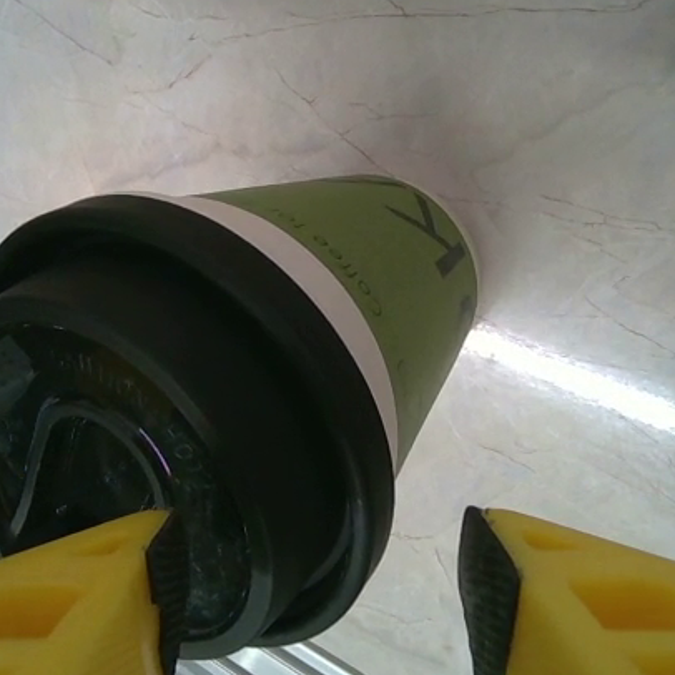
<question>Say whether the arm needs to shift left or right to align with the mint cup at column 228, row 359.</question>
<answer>Left.</answer>
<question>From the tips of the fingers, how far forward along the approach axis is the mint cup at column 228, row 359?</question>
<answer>0.010 meters.</answer>
